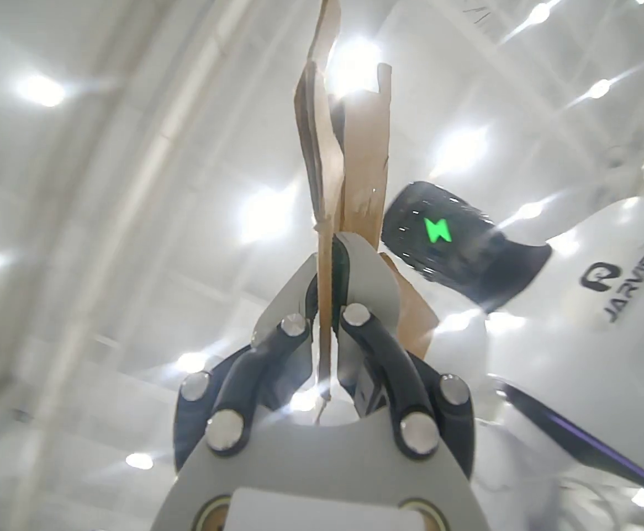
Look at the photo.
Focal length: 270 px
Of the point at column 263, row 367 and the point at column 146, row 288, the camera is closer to the point at column 263, row 367.
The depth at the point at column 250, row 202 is 4.5 m.
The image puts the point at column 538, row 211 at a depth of 4.7 m.
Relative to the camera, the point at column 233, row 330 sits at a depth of 5.2 m.
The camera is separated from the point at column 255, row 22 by 3.8 m.
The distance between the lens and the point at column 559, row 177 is 4.3 m.
